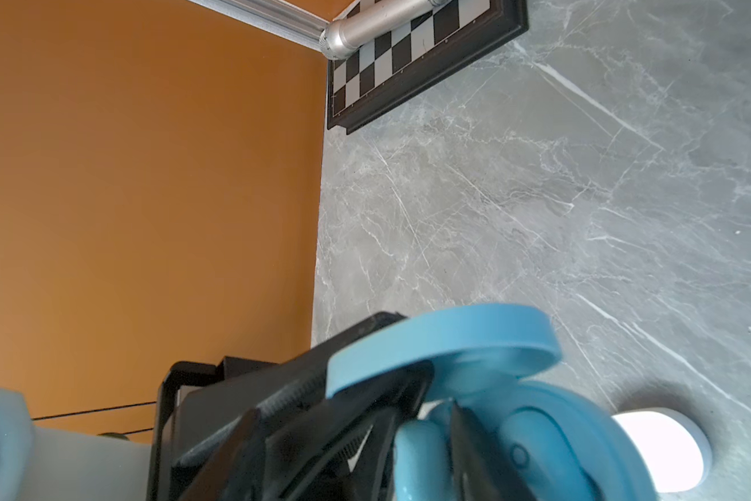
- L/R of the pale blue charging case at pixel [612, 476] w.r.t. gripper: right
